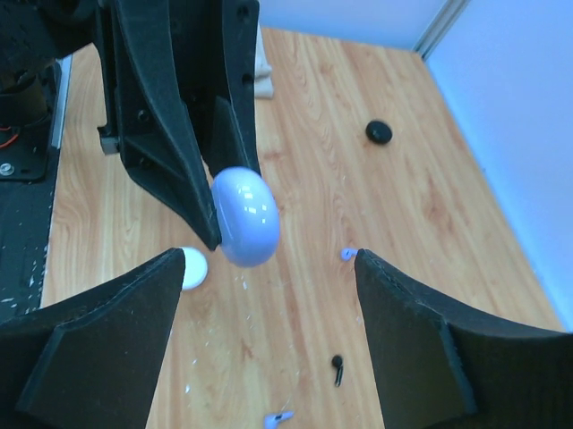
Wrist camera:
Of the two, point 387,124 and point 370,36, the farther is point 370,36.
The depth offset of point 332,234 relative to point 81,224 is 10 cm.
The Euclidean distance from point 370,36 to point 387,124 measures 30 cm.
With point 66,331 set to zero depth, point 226,138 sits at 12 cm.
